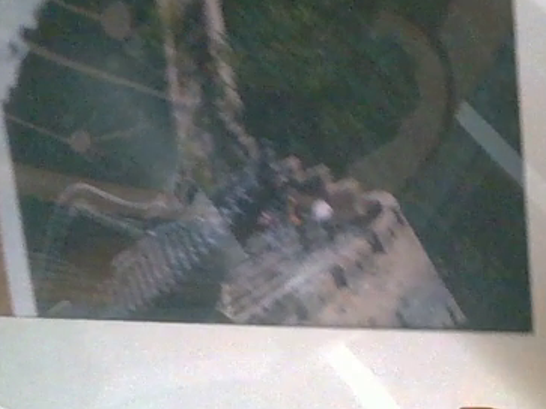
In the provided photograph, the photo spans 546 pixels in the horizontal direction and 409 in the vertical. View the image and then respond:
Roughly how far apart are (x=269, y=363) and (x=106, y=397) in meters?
0.08

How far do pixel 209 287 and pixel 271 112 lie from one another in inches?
2.17

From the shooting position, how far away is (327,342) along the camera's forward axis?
14.7 centimetres

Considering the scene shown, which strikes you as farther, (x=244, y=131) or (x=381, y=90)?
(x=244, y=131)

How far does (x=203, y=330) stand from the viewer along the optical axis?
0.581 feet

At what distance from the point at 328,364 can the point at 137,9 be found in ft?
0.47

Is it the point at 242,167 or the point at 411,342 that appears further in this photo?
the point at 242,167

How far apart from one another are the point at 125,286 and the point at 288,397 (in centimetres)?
8.0

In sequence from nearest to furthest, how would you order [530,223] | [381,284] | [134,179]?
[530,223]
[381,284]
[134,179]

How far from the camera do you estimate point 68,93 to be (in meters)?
0.24

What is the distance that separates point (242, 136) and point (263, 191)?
0.062 feet

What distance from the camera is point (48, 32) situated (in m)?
0.26

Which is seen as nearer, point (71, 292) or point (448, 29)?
point (448, 29)

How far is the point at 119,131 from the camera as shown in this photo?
21.7 centimetres

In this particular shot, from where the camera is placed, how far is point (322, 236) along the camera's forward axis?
153 millimetres

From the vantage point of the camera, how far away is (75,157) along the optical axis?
0.774 ft

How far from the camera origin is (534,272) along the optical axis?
0.384 feet

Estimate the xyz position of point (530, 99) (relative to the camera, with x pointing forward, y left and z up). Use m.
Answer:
(0.120, -0.053, 0.021)

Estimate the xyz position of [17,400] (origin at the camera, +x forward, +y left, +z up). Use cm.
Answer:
(24.9, 10.6, -8.2)

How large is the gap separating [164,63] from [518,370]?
0.15 meters

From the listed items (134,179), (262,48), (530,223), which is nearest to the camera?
(530,223)

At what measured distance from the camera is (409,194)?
0.447 ft

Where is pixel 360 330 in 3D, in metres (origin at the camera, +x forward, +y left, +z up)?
(0.142, -0.021, -0.030)
